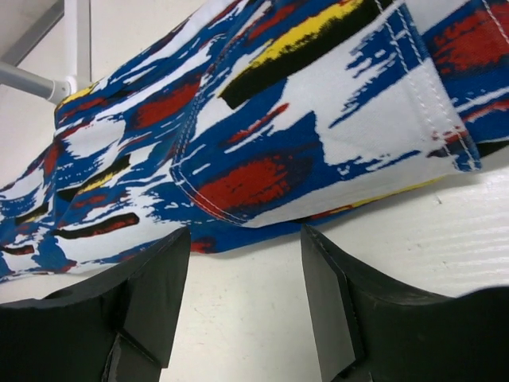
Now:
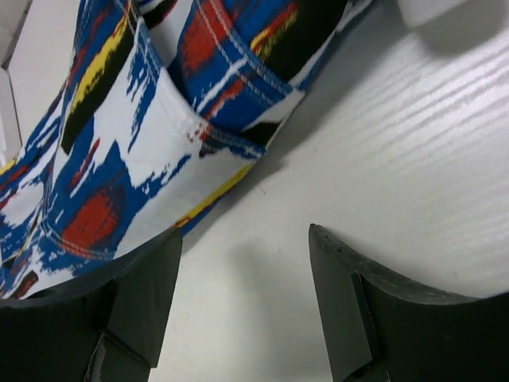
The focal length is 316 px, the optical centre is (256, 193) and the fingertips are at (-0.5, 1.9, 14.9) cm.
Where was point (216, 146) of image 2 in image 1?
[451, 150]
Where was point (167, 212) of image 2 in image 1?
[345, 197]
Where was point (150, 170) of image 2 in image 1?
[356, 153]
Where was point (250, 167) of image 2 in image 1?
[446, 176]
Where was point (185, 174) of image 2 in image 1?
[400, 168]
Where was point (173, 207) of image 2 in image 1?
[355, 194]
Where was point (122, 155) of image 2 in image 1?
[319, 129]
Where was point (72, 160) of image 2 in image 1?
[239, 116]
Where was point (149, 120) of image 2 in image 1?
[380, 104]
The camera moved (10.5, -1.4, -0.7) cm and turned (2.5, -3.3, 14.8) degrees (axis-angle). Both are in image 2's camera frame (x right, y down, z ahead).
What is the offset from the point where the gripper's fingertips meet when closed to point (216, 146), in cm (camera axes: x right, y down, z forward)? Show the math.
Match in image 1: (451, 150)
Lens distortion: small
With the camera's turn undone = (451, 150) rotated by (-2.5, 3.3, -14.8) degrees = (459, 110)
Disparity in x = 459 - 216 = 243 px
Pixels from centre = 459 - 256 = 203 px
Depth = (focal length × move right - pixels from centre × move ahead) / disparity = (316 × 10.5 - 203 × (-0.7)) / 243 = (3318 - (-142.1)) / 243 = 3460.1 / 243 = 14.2 cm
Right of the camera = (x - centre x) × depth / focal length = (216 - 256) × 14.2 / 316 = -1.8 cm
Down from the camera = (y - centre y) × depth / focal length = (146 - 193) × 14.2 / 316 = -2.1 cm
From the fingertips = (right, down, depth) - fingertips = (-1.8, -2.1, 14.2) - (-0.5, 1.9, 14.9) = (-1.3, -4.0, -0.7) cm
Would closing now pinch that exact spot? no
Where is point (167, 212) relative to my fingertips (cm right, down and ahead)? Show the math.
Match in image 1: (345, 197)
Lens distortion: small
With the camera's turn undone = (345, 197) rotated by (-2.5, 3.3, -14.8) degrees = (365, 185)
Disparity in x = 365 - 167 = 198 px
Pixels from centre = 365 - 256 = 109 px
Depth = (focal length × move right - pixels from centre × move ahead) / disparity = (316 × 10.5 - 109 × (-0.7)) / 198 = (3318 - (-76.3)) / 198 = 3394.3 / 198 = 17.1 cm
Right of the camera = (x - centre x) × depth / focal length = (167 - 256) × 17.1 / 316 = -4.8 cm
Down from the camera = (y - centre y) × depth / focal length = (212 - 193) × 17.1 / 316 = 1.0 cm
From the fingertips = (right, down, depth) - fingertips = (-4.8, 1.0, 17.1) - (-0.5, 1.9, 14.9) = (-4.3, -0.9, 2.2) cm
Would closing now pinch that exact spot? no
